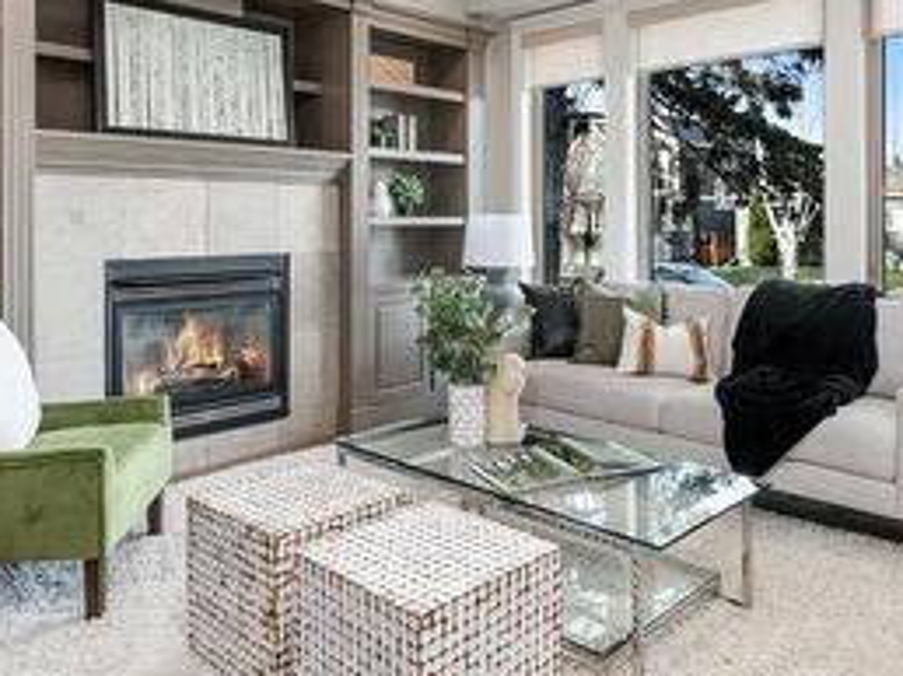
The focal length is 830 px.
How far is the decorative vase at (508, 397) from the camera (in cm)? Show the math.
Edge pixels: (507, 351), (505, 445)
True size ≈ 32.0 cm
Size in pixels = √((507 - 505)² + (445 - 351)²) = 94 px
Distance = focal length · true size / size in pixels = 830 · 32.0 / 94 = 282.6 cm
